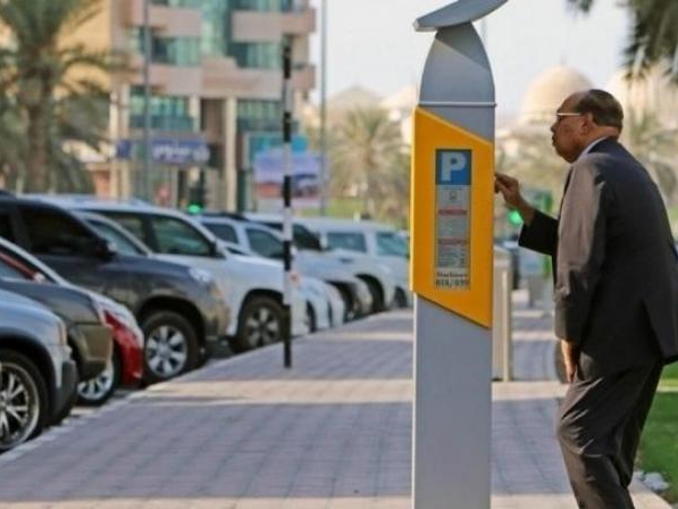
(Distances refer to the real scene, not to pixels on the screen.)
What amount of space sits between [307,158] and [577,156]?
2566 inches

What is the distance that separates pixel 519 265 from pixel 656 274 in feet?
193

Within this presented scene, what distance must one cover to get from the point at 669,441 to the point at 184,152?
6481cm

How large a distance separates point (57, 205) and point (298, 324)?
24.3 feet

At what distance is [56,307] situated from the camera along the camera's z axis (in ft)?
62.3

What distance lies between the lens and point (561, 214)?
797cm

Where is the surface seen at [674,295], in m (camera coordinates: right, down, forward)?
(1.22, 0.15, 7.98)

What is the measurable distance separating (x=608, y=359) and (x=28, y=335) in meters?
8.69

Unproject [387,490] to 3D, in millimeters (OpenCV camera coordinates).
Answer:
(271, 1309, 12211)

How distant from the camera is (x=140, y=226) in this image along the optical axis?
2828cm

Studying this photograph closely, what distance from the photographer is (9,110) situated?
6686 cm

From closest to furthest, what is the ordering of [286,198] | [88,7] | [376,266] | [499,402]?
[499,402]
[286,198]
[376,266]
[88,7]

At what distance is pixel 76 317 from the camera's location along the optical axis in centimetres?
1903

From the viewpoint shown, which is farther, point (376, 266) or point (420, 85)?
point (376, 266)

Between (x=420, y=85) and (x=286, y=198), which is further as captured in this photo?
(x=286, y=198)

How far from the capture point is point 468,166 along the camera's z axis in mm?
8672

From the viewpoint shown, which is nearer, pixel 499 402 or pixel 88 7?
pixel 499 402

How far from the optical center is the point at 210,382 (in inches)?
859

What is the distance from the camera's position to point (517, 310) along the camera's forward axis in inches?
1830

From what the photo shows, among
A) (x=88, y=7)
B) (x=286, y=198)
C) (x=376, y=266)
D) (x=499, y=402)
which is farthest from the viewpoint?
(x=88, y=7)

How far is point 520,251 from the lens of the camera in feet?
213

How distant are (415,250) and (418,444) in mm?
772

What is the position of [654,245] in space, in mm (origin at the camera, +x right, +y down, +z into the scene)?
(1142, -31, 7950)
